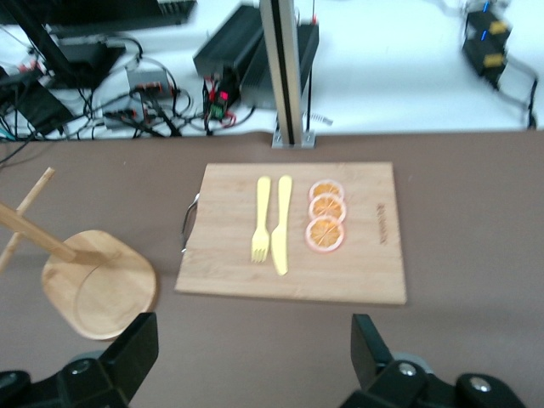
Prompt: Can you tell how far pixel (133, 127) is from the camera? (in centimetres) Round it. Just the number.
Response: 71

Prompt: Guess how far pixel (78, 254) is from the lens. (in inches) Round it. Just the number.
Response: 22

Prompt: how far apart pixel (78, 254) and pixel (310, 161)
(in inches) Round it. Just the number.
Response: 17

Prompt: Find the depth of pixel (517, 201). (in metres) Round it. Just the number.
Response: 0.51

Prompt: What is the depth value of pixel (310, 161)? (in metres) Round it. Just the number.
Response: 0.60

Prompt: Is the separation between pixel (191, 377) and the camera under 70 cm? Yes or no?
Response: yes

